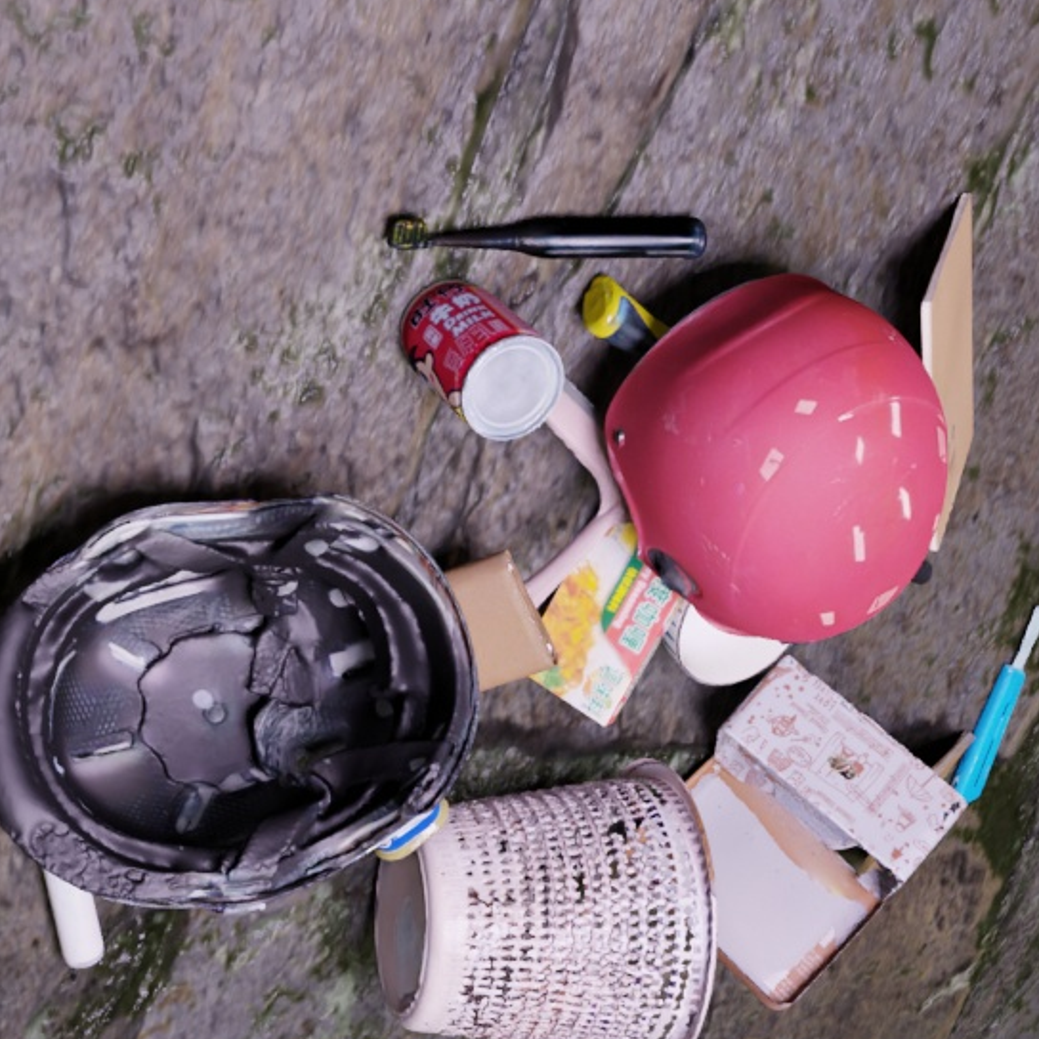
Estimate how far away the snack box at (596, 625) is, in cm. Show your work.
Opposite edges: (633, 527), (541, 687)
Actual size ≈ 12.6 cm
Size in pixels = sqrt((633 - 541)^2 + (687 - 527)^2) = 185 px
Focal length ≈ 1750 px
Distance from the camera = focal length * actual size / size in pixels = 1750 * 12.6 / 185 = 119.2 cm
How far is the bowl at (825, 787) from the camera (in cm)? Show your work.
Opposite edges: (754, 764), (900, 764)
Actual size ≈ 11.8 cm
Size in pixels = 900 - 754 = 146 px
Distance from the camera = focal length * actual size / size in pixels = 1750 * 11.8 / 146 = 141.4 cm
